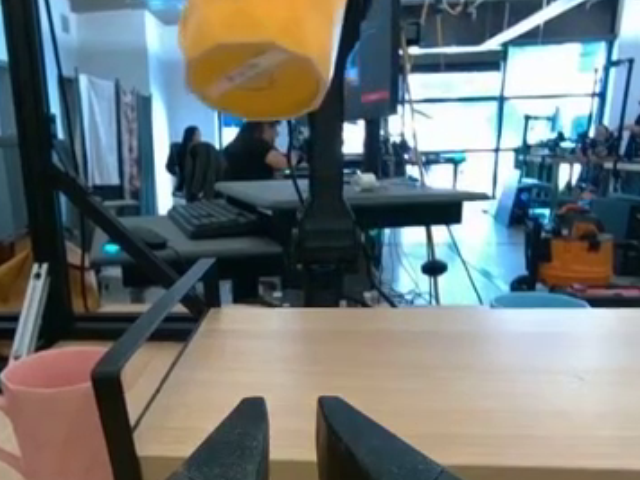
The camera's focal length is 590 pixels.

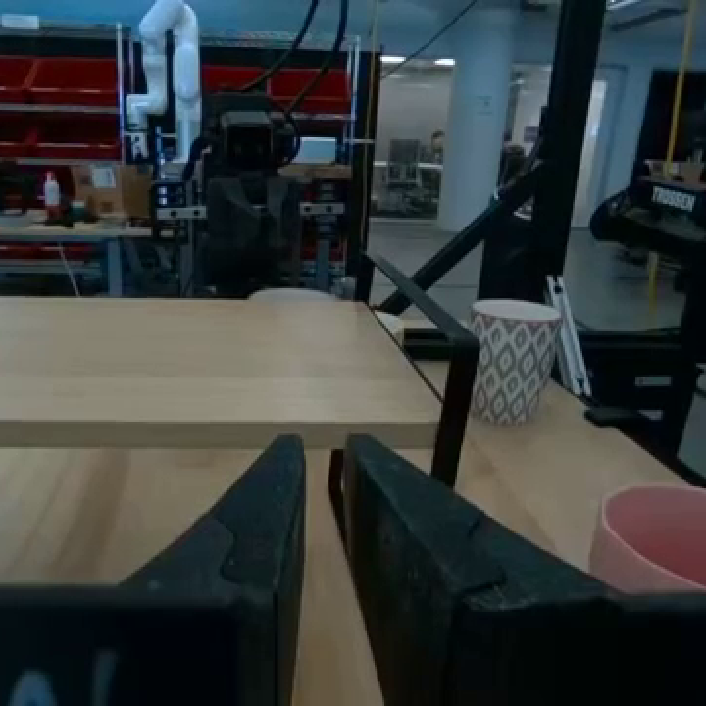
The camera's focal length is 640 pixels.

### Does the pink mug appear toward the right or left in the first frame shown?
left

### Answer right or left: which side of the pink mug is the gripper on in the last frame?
left

